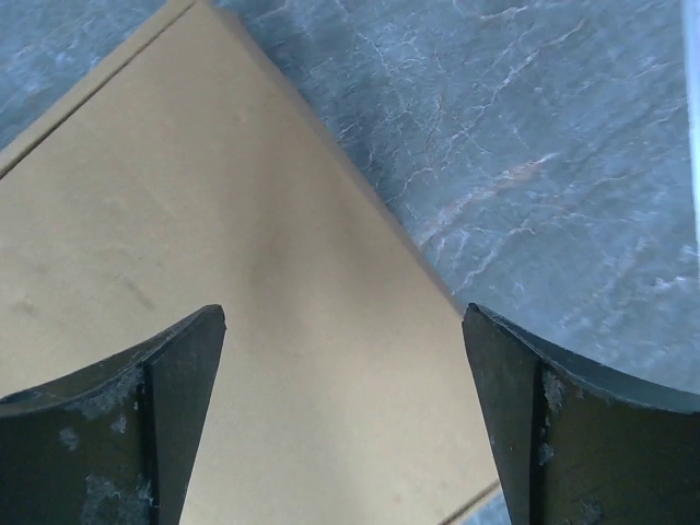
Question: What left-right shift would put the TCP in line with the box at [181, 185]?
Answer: Roughly 6.6 cm left for the box.

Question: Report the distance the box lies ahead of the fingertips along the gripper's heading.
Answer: Approx. 5.7 cm.

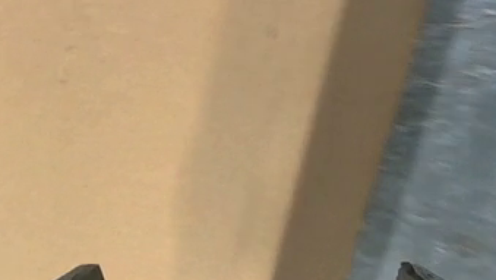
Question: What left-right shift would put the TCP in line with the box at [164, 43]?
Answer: Roughly 2.6 cm left for the box at [164, 43].

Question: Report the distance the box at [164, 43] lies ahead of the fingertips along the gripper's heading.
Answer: Approx. 7.9 cm.

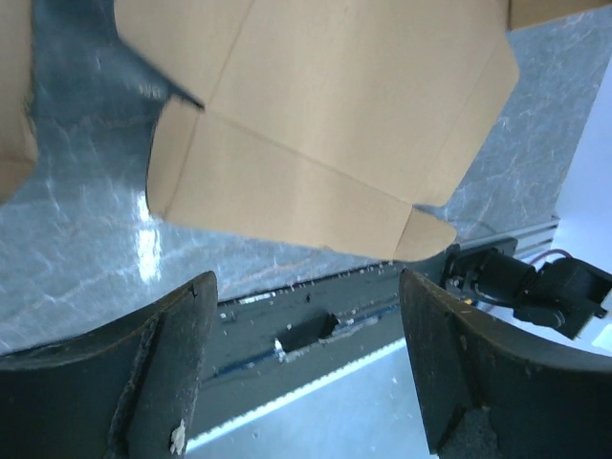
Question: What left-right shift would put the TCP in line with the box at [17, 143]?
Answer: Roughly 11.9 cm left for the box at [17, 143].

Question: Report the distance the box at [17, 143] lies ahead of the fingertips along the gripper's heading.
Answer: Approx. 4.6 cm.

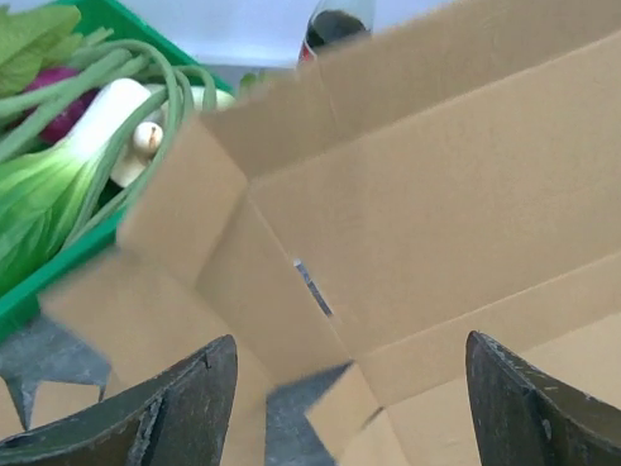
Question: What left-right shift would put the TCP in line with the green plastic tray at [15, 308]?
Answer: Roughly 26.1 cm left for the green plastic tray.

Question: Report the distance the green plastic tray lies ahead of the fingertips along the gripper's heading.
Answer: Approx. 15.2 cm.

